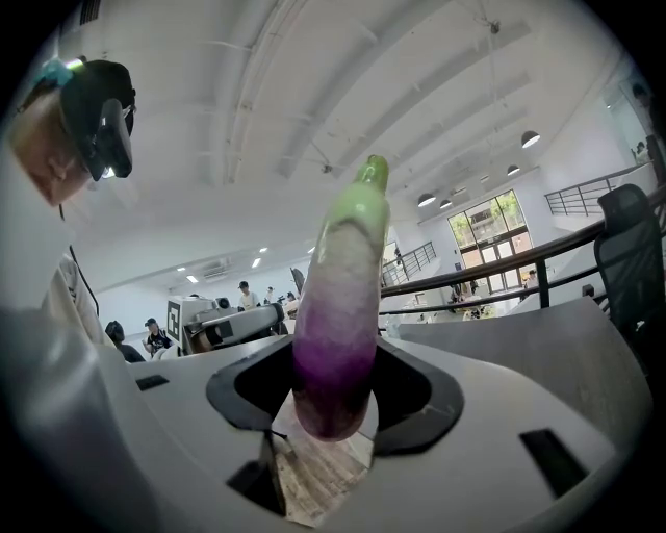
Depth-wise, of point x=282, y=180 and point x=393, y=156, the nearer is point x=282, y=180.
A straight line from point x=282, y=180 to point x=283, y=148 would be 2.3 ft long.
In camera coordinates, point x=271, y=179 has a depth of 8.8 ft.
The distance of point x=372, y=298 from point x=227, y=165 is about 9.0 ft.
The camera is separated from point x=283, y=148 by 7.3 ft.
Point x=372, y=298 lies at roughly 0.3 ft from the camera.
